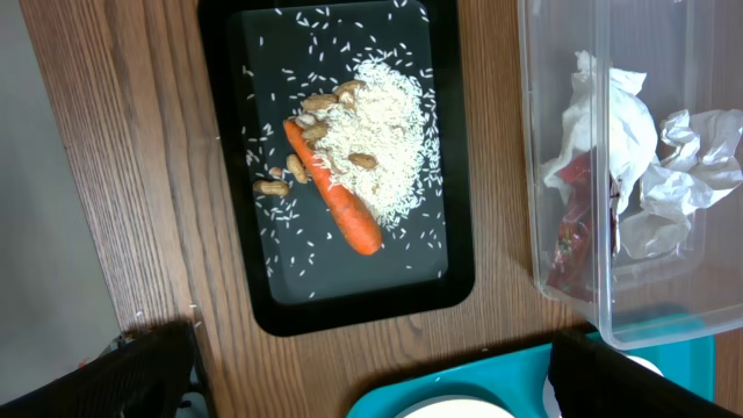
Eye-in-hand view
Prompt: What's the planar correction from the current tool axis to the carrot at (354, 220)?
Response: The alignment correction needed for the carrot at (354, 220) in gripper coordinates is 1.5 cm to the left and 7.2 cm down.

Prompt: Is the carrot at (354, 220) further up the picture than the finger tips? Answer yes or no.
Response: Yes.

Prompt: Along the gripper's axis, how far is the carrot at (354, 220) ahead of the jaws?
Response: The carrot is 20.5 cm ahead.

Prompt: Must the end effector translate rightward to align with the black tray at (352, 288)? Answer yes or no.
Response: no

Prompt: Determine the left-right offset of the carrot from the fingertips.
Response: Maybe 1.5 cm to the left.

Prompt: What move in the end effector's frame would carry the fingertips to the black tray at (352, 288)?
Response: You'd move 1.9 cm to the left, 14.6 cm down and 21.0 cm forward.

